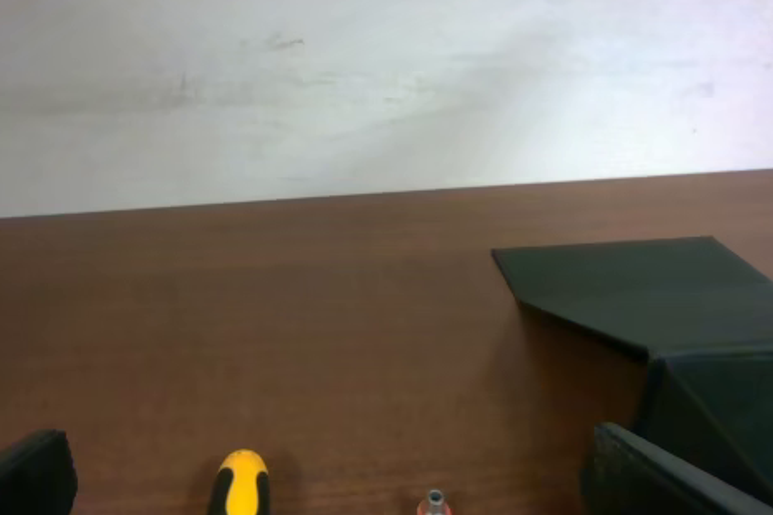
### How far do I need to slide sideways to line up with the screwdriver near (239, 505)? A rough figure will do.
For the screwdriver near (239, 505): 0.04 meters left.

### Along the tool's pointing axis, how far past the tip is the screwdriver near (239, 505)? A rough figure will do.
About 0.10 meters along the axis.

### In the camera on the hand, the screwdriver near (239, 505) is how much up or down from the gripper center line? A rough figure will do.
Looks like 0.14 meters down.

